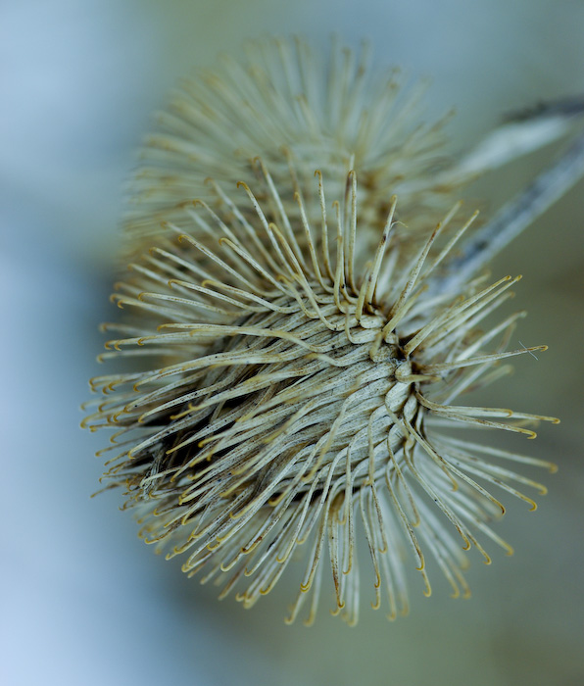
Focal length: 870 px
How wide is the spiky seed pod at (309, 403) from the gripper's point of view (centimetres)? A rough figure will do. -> 3 cm
